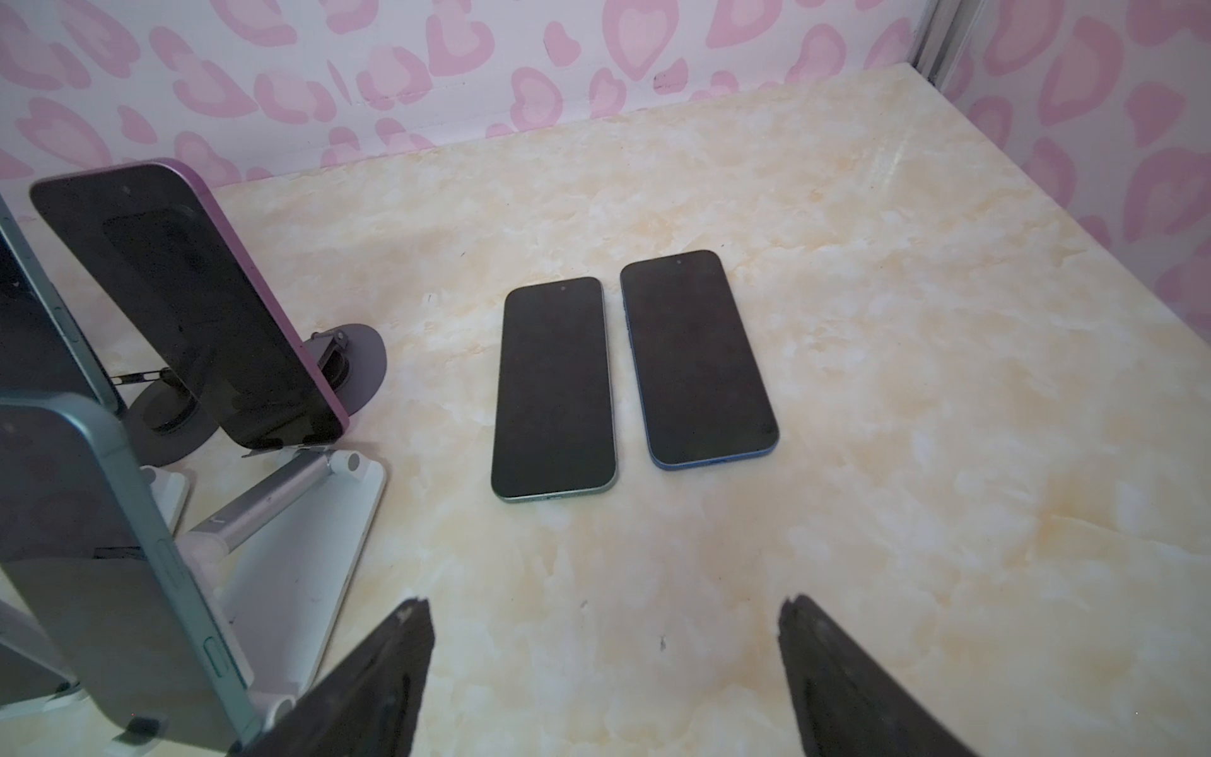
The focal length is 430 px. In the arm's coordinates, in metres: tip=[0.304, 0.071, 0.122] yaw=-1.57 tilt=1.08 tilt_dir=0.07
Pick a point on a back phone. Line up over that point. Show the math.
Back phone: pixel (552, 450)
Spot straight below the gripper: (635, 660)
Offset right in the picture ≈ -0.040 m
Offset up in the picture ≈ 0.094 m
Picture right, in the arm's axes = (cos(yaw), sin(yaw)) = (cos(-1.57), sin(-1.57)) = (0.001, -1.000)
Picture up, in the arm's axes = (-sin(yaw), cos(yaw)) = (1.000, 0.001)
Move = offset right * picture right + offset up * picture up = -0.040 * (0.001, -1.000) + 0.094 * (1.000, 0.001) = (0.094, 0.040) m
New position = tip + move = (0.304, 0.071) + (0.094, 0.040) = (0.398, 0.111) m
Distance to move = sqrt(0.094^2 + 0.040^2) = 0.102 m
Already lined up (within 0.02 m)? 0.102 >= 0.02, so no
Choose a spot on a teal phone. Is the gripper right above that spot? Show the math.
Teal phone: pixel (103, 587)
Spot straight below the gripper: (635, 660)
Offset right in the picture ≈ -0.170 m
Offset up in the picture ≈ 0.018 m
Picture right, in the arm's axes = (cos(yaw), sin(yaw)) = (cos(-1.57), sin(-1.57)) = (0.001, -1.000)
Picture up, in the arm's axes = (-sin(yaw), cos(yaw)) = (1.000, 0.001)
Move = offset right * picture right + offset up * picture up = -0.170 * (0.001, -1.000) + 0.018 * (1.000, 0.001) = (0.018, 0.170) m
New position = tip + move = (0.304, 0.071) + (0.018, 0.170) = (0.322, 0.241) m
Distance to move = sqrt(0.018^2 + 0.170^2) = 0.171 m
Lined up (within 0.02 m)? 0.171 >= 0.02, so no
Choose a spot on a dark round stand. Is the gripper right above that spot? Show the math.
Dark round stand: pixel (347, 351)
Spot straight below the gripper: (635, 660)
Offset right in the picture ≈ -0.198 m
Offset up in the picture ≈ 0.182 m
Picture right, in the arm's axes = (cos(yaw), sin(yaw)) = (cos(-1.57), sin(-1.57)) = (0.001, -1.000)
Picture up, in the arm's axes = (-sin(yaw), cos(yaw)) = (1.000, 0.001)
Move = offset right * picture right + offset up * picture up = -0.198 * (0.001, -1.000) + 0.182 * (1.000, 0.001) = (0.182, 0.198) m
New position = tip + move = (0.304, 0.071) + (0.182, 0.198) = (0.486, 0.269) m
Distance to move = sqrt(0.182^2 + 0.198^2) = 0.269 m
Lined up (within 0.02 m)? 0.269 >= 0.02, so no
